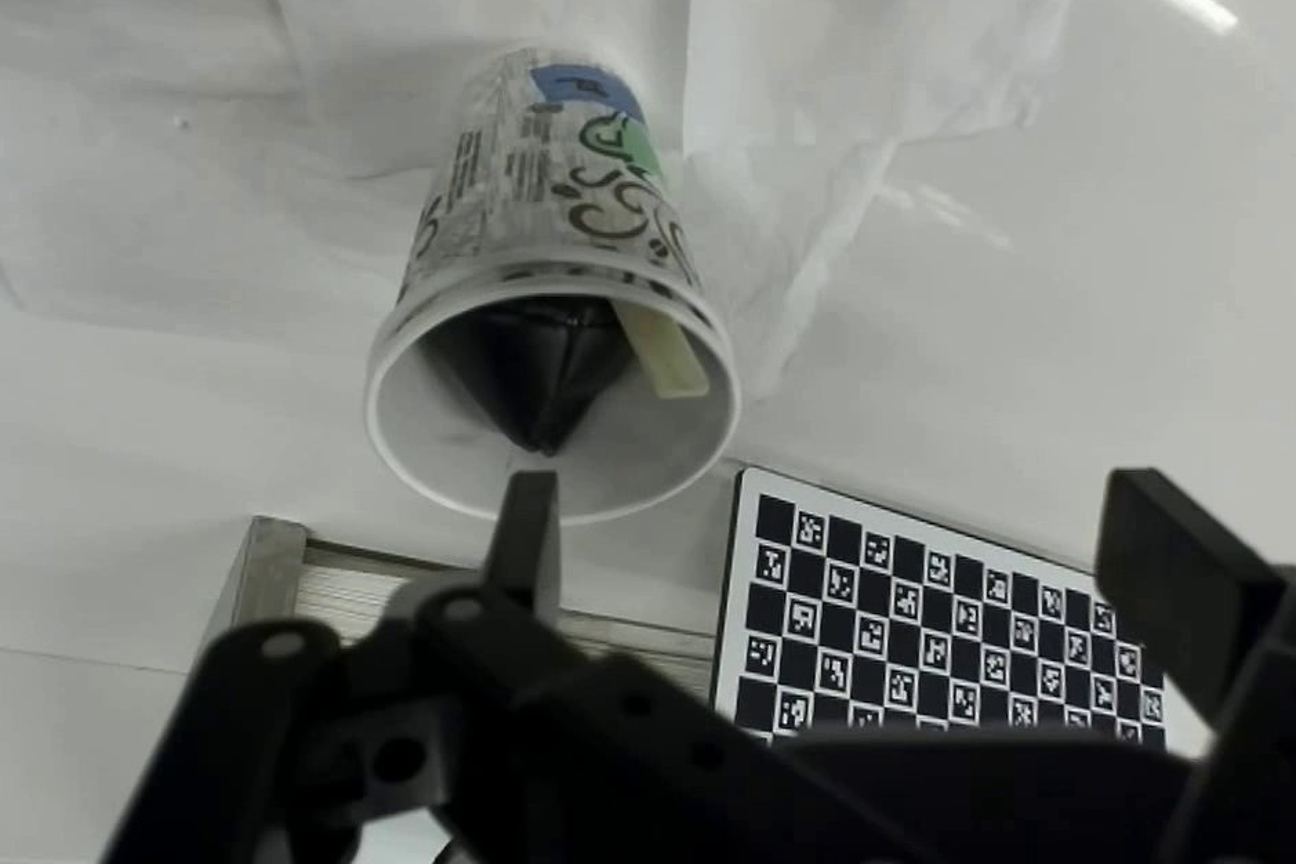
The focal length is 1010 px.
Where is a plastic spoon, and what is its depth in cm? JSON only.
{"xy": [664, 352], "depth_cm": 21.1}
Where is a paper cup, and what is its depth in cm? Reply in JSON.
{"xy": [550, 232], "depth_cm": 22.7}
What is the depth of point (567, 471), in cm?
27.0
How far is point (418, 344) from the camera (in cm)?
24.7
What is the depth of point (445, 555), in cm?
50.5
